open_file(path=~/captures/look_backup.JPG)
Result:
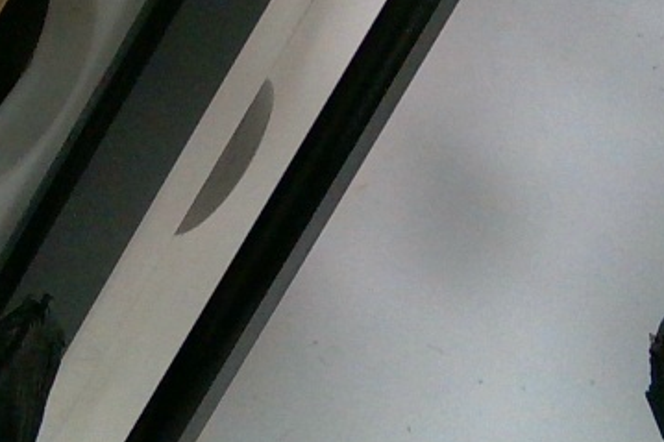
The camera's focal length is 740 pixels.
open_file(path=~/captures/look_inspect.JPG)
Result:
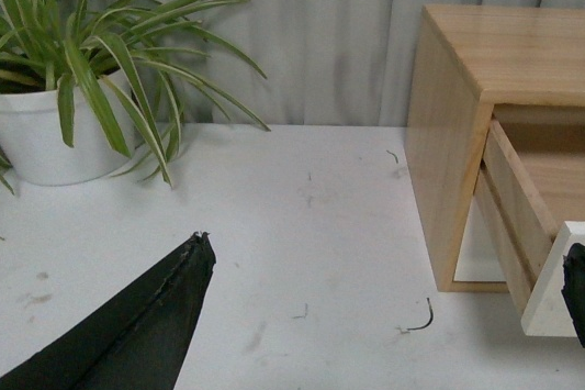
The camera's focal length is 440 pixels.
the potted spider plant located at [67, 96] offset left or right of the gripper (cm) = left 26.5
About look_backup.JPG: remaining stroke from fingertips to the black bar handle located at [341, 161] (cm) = 0.8
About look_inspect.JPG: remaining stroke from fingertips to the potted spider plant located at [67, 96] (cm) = 30.0
